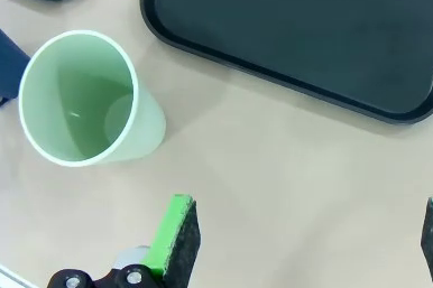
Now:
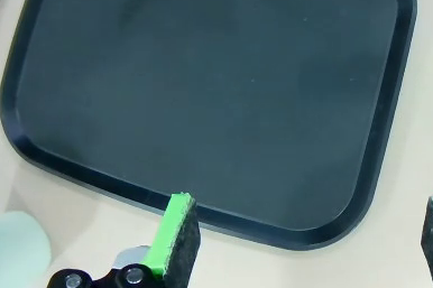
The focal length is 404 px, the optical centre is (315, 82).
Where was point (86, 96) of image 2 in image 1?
out of view
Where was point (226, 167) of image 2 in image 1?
[341, 60]
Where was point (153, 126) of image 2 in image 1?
[285, 25]
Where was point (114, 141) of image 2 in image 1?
[250, 34]
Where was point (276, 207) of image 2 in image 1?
[377, 94]
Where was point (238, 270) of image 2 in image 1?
[344, 147]
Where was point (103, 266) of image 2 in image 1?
[219, 145]
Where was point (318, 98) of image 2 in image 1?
[407, 19]
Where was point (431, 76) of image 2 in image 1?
out of view
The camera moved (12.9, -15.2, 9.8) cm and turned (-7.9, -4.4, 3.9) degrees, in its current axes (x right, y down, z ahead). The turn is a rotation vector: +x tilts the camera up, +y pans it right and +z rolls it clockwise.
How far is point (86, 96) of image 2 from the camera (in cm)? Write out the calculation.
In image 1: out of view, so can't triangulate
Estimated depth: about 31.1 cm
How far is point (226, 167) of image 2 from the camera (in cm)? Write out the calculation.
In image 1: (341, 60)
Lens distortion: small
With the camera's turn undone = (341, 60) rotated by (7.9, 4.4, -3.9) degrees = (370, 0)
Shift in y = 0 - 167 = -167 px
Pixels from centre = 0 - 82 = -82 px
Depth = (focal length * move down - pixels from centre * move ahead) / shift = (404 * (-15.2) - (-82) * 9.8) / (-167) = (-6140.8 - (-803.6)) / (-167) = -5337.2 / (-167) = 32.0 cm
